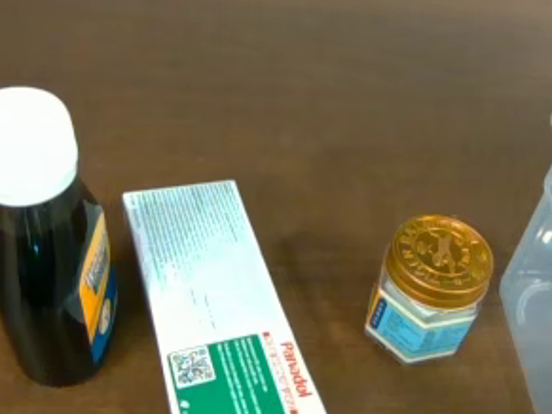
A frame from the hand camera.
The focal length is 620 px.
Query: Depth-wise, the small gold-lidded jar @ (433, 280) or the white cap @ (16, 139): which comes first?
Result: the white cap
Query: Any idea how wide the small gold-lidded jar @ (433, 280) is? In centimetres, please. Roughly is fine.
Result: about 4 cm
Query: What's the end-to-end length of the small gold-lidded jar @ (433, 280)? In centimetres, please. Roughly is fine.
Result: about 6 cm
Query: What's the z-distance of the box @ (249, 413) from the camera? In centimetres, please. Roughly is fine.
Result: about 21 cm
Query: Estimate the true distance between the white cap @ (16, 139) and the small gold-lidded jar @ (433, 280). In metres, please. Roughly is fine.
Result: about 0.15 m
